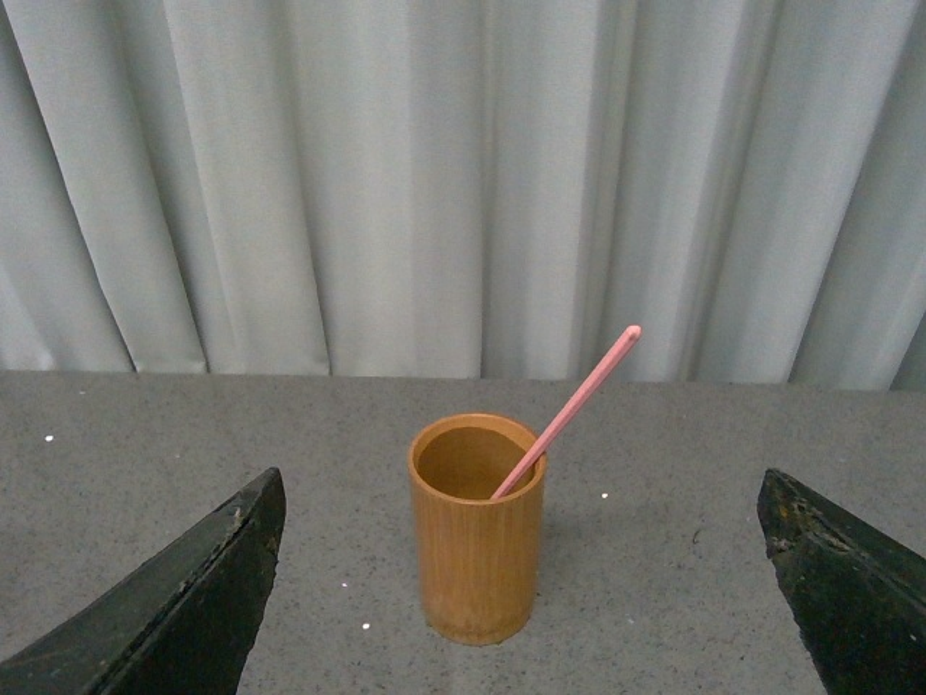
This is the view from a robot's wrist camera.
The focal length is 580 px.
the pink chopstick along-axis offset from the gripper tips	18.7 cm
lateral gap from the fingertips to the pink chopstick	7.7 cm to the right
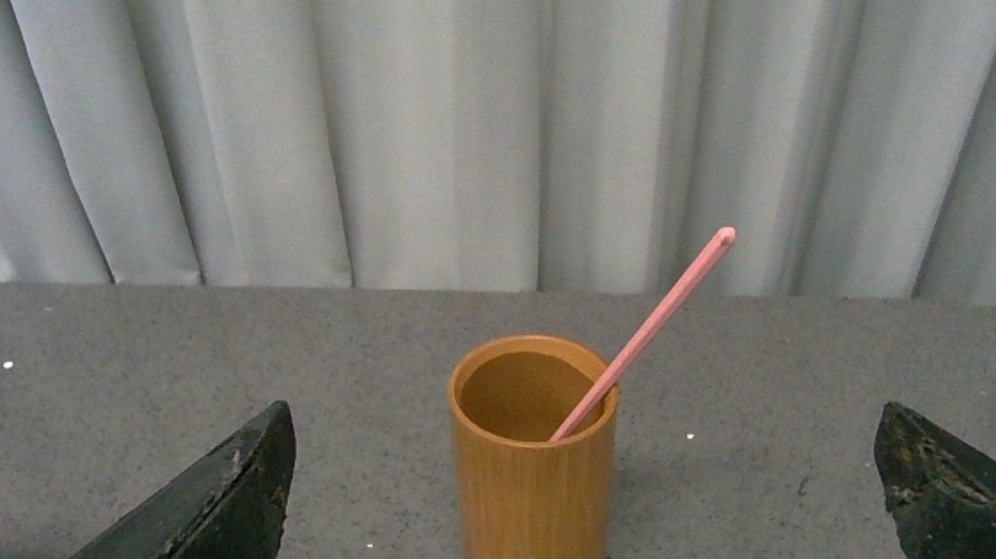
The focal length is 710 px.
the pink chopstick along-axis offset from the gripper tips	18.5 cm
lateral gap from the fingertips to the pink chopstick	7.9 cm to the right
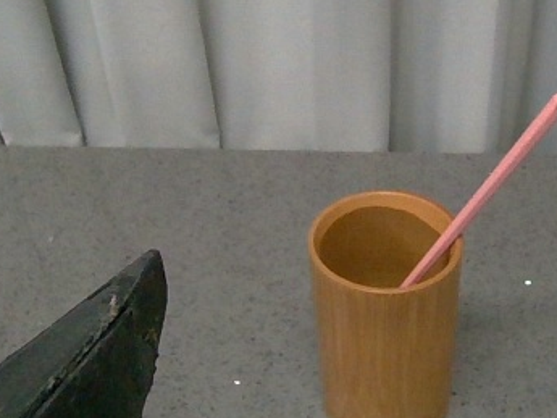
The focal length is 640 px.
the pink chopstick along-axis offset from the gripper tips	18.5 cm
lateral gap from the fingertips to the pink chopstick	7.7 cm to the right
